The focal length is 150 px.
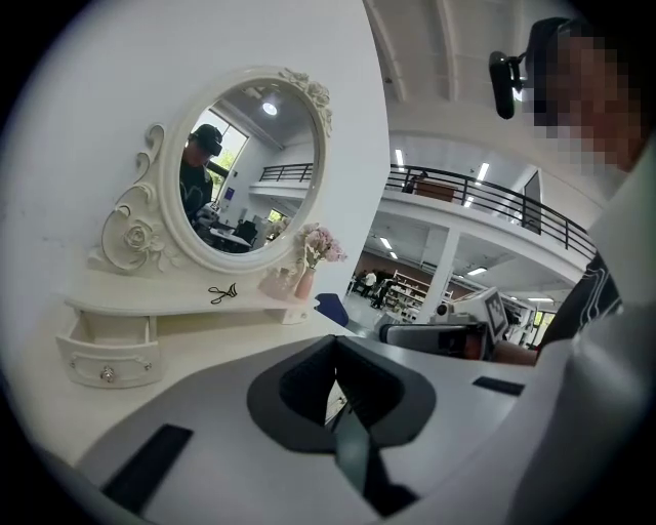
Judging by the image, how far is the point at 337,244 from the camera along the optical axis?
538 millimetres

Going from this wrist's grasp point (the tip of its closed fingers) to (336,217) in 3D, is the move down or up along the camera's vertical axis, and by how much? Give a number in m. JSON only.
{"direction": "up", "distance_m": 0.283}

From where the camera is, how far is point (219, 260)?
0.370 metres

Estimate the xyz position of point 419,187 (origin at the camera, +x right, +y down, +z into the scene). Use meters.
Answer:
(2.053, -1.725, 3.078)

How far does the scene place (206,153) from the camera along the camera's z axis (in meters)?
0.271

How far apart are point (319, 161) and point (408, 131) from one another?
4.763 metres

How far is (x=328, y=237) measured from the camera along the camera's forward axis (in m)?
0.552

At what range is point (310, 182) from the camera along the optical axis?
0.606 metres

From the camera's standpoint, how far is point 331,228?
78.2 centimetres

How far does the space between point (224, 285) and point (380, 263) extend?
5.680m

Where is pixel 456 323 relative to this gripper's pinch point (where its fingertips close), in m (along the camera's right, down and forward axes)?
(0.164, 0.031, 0.059)

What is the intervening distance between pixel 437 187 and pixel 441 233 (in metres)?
1.043

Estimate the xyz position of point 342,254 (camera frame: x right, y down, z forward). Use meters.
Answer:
(0.042, -0.024, 0.529)

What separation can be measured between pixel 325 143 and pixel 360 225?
26.10 inches

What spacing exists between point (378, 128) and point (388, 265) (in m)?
5.083

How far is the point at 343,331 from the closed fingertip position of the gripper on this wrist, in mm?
633

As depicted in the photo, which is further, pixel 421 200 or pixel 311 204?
pixel 421 200

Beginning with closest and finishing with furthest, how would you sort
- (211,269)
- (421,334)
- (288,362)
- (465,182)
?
(288,362) → (421,334) → (211,269) → (465,182)

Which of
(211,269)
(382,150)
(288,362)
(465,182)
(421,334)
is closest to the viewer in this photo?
(288,362)

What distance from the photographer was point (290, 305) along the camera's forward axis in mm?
523

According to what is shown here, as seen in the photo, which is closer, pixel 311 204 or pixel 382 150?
pixel 311 204

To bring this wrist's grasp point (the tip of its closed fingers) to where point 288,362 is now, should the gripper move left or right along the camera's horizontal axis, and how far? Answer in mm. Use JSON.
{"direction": "left", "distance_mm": 29}

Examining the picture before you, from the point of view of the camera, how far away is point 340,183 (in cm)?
70.9

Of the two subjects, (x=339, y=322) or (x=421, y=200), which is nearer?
(x=339, y=322)

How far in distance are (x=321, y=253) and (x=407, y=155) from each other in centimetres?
536.2

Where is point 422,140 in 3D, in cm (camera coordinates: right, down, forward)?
(259.0, -340.4, 330.7)

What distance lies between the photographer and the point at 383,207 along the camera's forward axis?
319.6 cm
